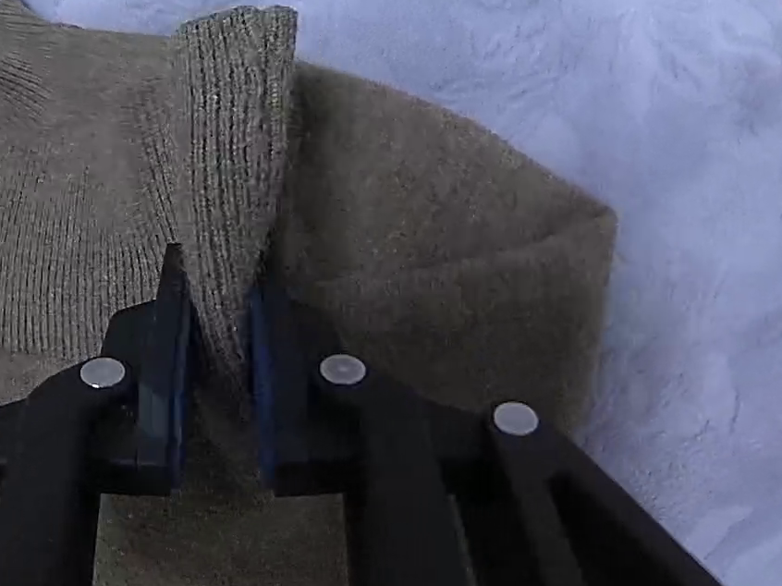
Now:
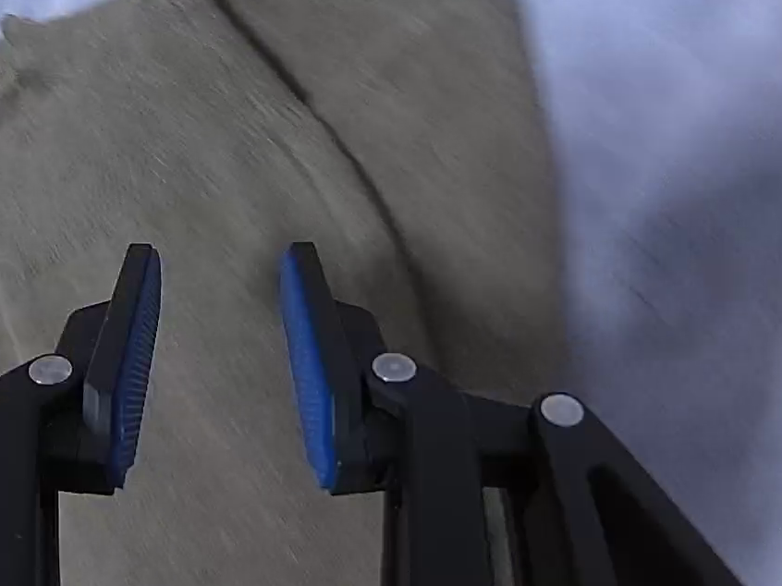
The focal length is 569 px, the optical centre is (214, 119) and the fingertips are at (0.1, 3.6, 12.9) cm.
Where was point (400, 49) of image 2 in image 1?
[478, 262]
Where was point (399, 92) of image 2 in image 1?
[458, 304]
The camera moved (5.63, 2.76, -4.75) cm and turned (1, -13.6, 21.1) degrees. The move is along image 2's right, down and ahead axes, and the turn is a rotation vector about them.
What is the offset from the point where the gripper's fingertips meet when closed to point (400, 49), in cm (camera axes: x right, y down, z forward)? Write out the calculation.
Match in image 1: (478, 262)
Lens distortion: too large to triangulate
Depth ≈ 15.6 cm
Right of the camera ≈ 5.3 cm
Down from the camera ≈ -2.0 cm
From the fingertips = (right, down, depth) − fingertips = (5.3, -2.0, 15.6) − (0.1, 3.6, 12.9) = (5.2, -5.6, 2.7) cm
Between the fingers? no
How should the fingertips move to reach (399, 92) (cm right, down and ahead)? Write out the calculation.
Match in image 1: (458, 304)
Lens distortion: too large to triangulate
Depth ≈ 15.5 cm
Right of the camera ≈ 5.2 cm
Down from the camera ≈ -0.8 cm
From the fingertips = (right, down, depth) − fingertips = (5.2, -0.8, 15.5) − (0.1, 3.6, 12.9) = (5.1, -4.4, 2.6) cm
Between the fingers? no
